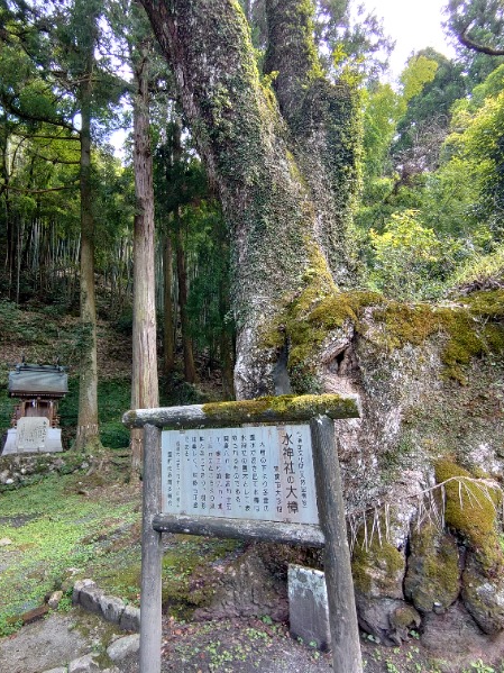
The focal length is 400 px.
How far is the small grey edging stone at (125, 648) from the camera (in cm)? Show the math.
Edge pixels: (107, 655), (140, 639)
Physical size ≈ 21.3 cm
Size in pixels = sqrt((140 - 107)^2 + (655 - 639)^2) = 37 px
Depth = focal length * physical size / size in pixels = 400 * 21.3 / 37 = 230.3 cm
